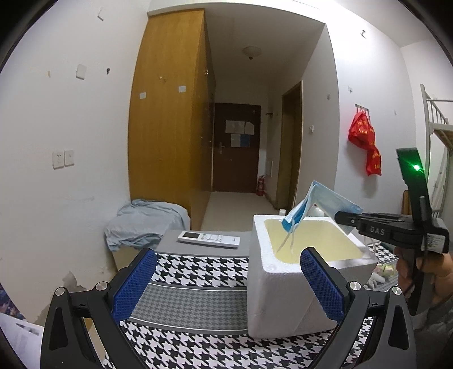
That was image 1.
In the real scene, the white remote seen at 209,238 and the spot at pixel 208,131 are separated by 267 centimetres, point to point.
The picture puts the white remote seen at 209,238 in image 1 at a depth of 53 centimetres.
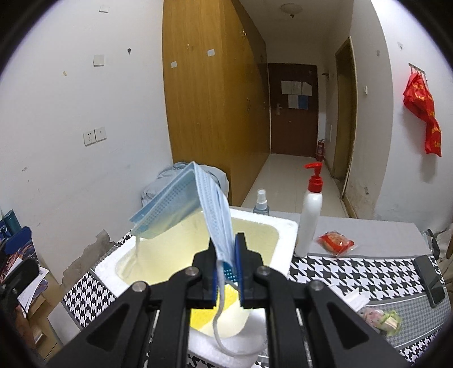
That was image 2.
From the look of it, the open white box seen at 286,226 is 19 centimetres from the camera.
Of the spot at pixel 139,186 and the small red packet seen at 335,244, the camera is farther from the spot at pixel 139,186.
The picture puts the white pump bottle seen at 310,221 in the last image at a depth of 29 centimetres.
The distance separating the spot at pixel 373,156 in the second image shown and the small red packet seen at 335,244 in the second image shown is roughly 131 centimetres.
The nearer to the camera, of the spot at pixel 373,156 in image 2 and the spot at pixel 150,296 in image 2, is the spot at pixel 150,296 in image 2.
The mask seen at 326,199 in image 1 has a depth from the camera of 24 centimetres.
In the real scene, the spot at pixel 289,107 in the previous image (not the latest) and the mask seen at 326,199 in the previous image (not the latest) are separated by 288 centimetres, point to point.
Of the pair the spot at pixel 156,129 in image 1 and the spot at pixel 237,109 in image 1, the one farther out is the spot at pixel 237,109 in image 1.
